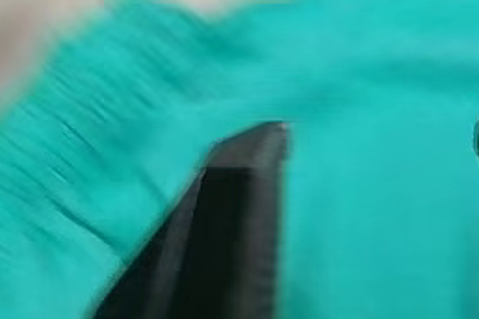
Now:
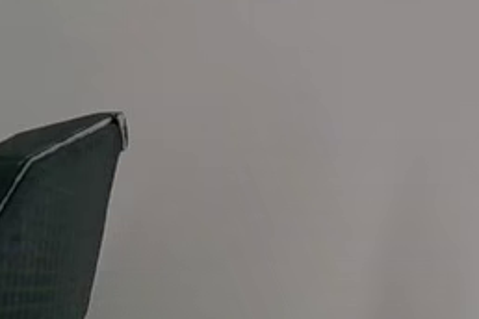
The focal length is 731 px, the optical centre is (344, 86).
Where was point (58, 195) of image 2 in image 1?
on the gripper
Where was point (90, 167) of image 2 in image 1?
on the gripper
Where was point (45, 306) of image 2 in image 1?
on the gripper
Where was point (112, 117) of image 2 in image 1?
on the gripper
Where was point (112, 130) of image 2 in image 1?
on the gripper
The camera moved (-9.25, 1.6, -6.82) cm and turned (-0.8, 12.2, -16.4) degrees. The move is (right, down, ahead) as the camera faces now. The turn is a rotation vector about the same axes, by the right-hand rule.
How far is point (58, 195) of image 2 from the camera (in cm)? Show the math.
In image 1: it moves with the camera, so can't triangulate
Estimated depth ≈ 7.8 cm
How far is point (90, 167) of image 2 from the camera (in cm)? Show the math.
In image 1: it moves with the camera, so can't triangulate
Estimated depth ≈ 9.0 cm
